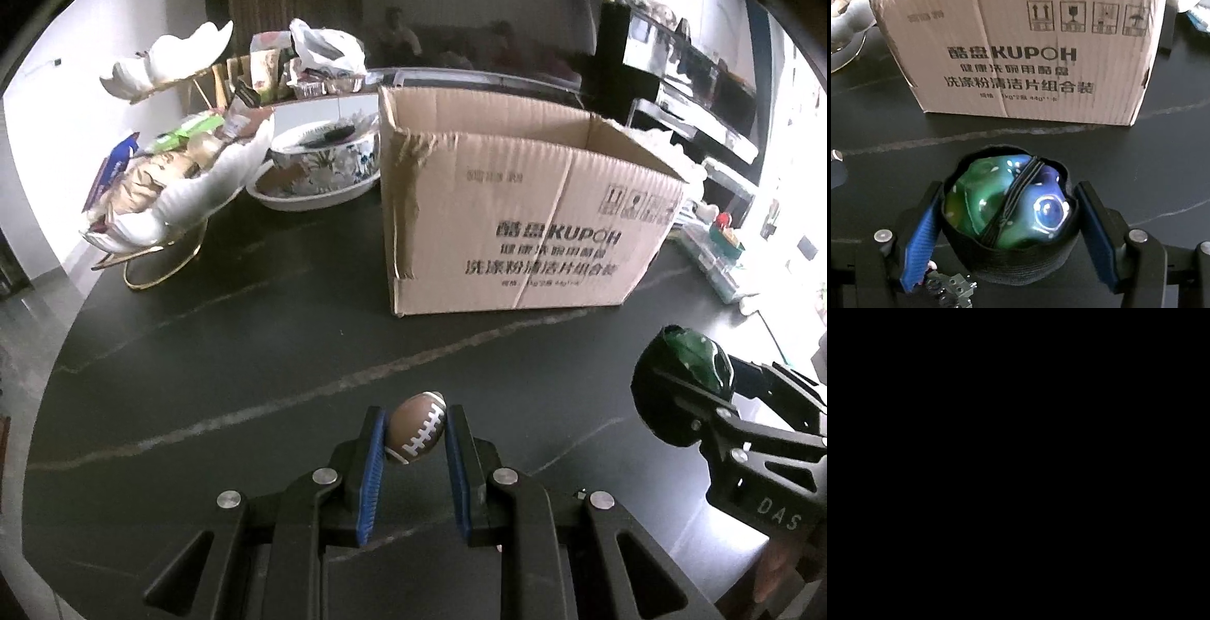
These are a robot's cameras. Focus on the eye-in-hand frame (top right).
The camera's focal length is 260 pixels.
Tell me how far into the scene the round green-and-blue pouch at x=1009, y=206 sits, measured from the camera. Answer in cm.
Around 8.9 centimeters.
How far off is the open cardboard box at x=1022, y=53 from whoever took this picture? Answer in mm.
Around 183 millimeters.
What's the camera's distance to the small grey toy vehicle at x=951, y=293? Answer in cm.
Around 15.5 centimeters.
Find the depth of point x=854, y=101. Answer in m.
Around 0.319 meters.
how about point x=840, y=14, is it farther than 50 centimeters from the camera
No.
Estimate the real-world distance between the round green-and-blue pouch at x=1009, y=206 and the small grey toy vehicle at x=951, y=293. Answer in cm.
Around 11.2 centimeters.
